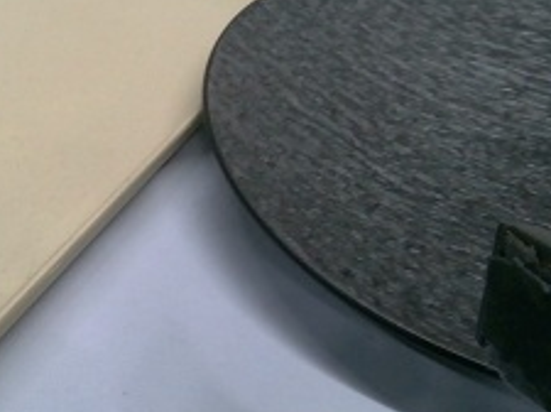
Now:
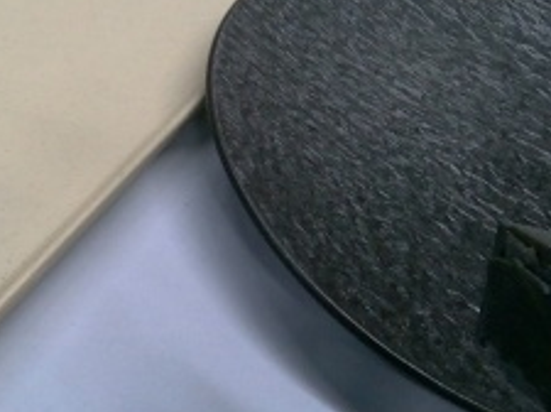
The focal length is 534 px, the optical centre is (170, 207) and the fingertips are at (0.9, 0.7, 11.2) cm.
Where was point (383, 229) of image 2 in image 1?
[382, 212]
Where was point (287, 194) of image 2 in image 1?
[284, 186]
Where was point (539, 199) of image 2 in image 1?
[546, 173]
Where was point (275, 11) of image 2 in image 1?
[268, 27]
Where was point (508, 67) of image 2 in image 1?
[508, 53]
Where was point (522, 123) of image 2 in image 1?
[526, 104]
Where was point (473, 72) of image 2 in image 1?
[472, 62]
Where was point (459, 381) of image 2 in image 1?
[450, 337]
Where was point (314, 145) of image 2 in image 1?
[310, 141]
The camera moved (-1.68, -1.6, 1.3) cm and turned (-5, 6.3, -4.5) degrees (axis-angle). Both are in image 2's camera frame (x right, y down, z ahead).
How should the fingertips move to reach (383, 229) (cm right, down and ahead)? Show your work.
Match in image 1: (382, 212)
Lens distortion: small
With the camera's turn undone = (382, 212) rotated by (5, -6.3, 4.5) degrees = (318, 180)
Shift in x = 318 - 383 = -65 px
Pixels from centre = 318 - 170 = 148 px
Depth = (focal length * move right - pixels from centre * move ahead) / shift = (534 * (-1.68) - 148 * 1.3) / (-65) = (-897.12 - 192.4) / (-65) = -1089.52 / (-65) = 16.8 cm
Right of the camera = (x - centre x) * depth / focal length = (383 - 170) * 16.8 / 534 = 6.7 cm
Down from the camera = (y - centre y) * depth / focal length = (229 - 207) * 16.8 / 534 = 0.7 cm
From the fingertips = (right, down, depth) - fingertips = (6.7, 0.7, 16.8) - (0.9, 0.7, 11.2) = (5.8, 0.0, 5.6) cm
Is that point where the fingertips would close? no
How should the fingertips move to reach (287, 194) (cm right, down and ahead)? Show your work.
Match in image 1: (284, 186)
Lens distortion: small
With the camera's turn undone = (284, 186) rotated by (5, -6.3, 4.5) degrees = (227, 146)
Shift in x = 227 - 287 = -60 px
Pixels from centre = 227 - 170 = 57 px
Depth = (focal length * move right - pixels from centre * move ahead) / shift = (534 * (-1.68) - 57 * 1.3) / (-60) = (-897.12 - 74.1) / (-60) = -971.22 / (-60) = 16.2 cm
Right of the camera = (x - centre x) * depth / focal length = (287 - 170) * 16.2 / 534 = 3.5 cm
Down from the camera = (y - centre y) * depth / focal length = (194 - 207) * 16.2 / 534 = -0.4 cm
From the fingertips = (right, down, depth) - fingertips = (3.5, -0.4, 16.2) - (0.9, 0.7, 11.2) = (2.6, -1.1, 5.0) cm
Is that point where the fingertips would close? no
